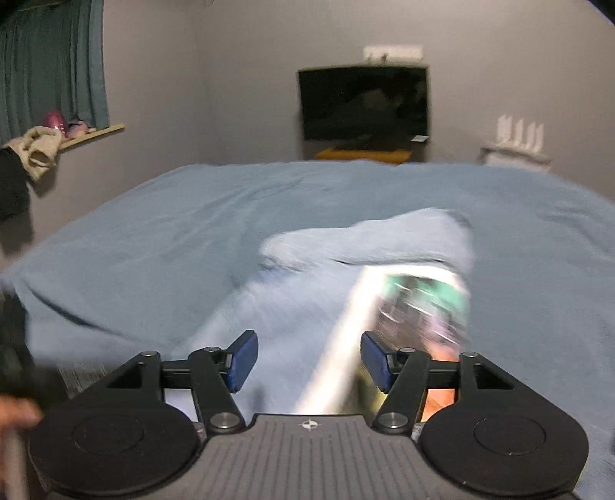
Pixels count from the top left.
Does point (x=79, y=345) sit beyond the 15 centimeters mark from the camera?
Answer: Yes.
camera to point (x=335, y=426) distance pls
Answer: Roughly 5.9 centimeters from the viewpoint.
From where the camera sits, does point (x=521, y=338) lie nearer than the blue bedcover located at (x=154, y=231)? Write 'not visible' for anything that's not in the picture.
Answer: Yes.
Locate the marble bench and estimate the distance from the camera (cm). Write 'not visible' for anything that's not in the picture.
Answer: not visible
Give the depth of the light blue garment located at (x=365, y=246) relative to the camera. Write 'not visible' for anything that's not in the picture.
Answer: The camera is 35.4 centimeters from the light blue garment located at (x=365, y=246).
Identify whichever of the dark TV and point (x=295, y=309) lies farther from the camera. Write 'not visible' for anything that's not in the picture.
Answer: The dark TV.
